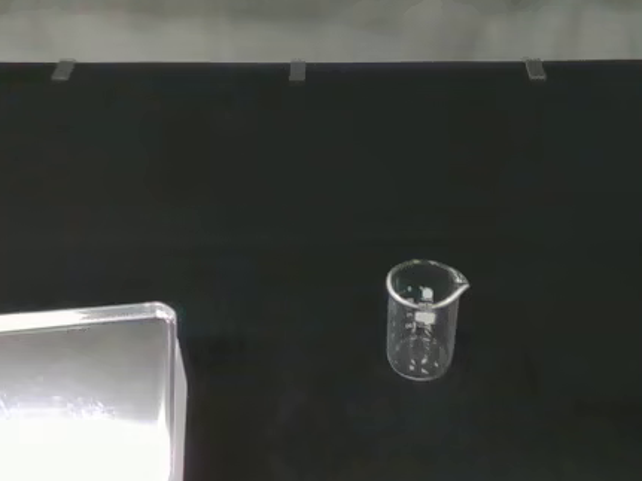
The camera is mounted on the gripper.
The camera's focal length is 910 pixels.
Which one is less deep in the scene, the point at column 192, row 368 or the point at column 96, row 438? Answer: Closer: the point at column 96, row 438
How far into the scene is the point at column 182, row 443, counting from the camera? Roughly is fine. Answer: The camera is 60 cm from the point at column 182, row 443.
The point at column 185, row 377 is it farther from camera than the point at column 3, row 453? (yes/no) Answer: yes
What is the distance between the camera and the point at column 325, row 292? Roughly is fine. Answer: Depth: 75 cm.
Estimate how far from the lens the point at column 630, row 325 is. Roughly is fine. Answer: It's about 72 cm away.
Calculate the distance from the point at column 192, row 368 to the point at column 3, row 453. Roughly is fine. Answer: Somewhere around 18 cm.
